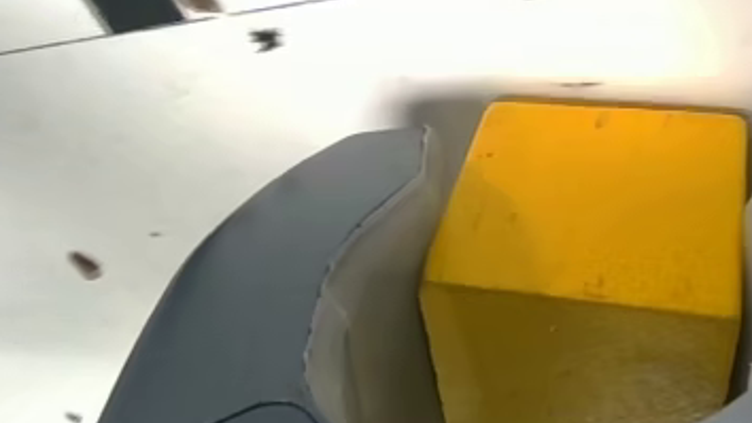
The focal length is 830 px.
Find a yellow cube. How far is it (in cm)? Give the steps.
Location: (587, 275)
Edges: (424, 275), (742, 291)
Apparent span = √((742 − 424)² + (291 − 275)²) = 318 px
Physical span ≈ 4.1 cm
Depth = focal length × physical span / apparent span = 830 × 4.1 / 318 = 10.7 cm
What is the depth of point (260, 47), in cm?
14.8
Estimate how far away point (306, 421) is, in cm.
7.5
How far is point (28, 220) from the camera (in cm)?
21.3
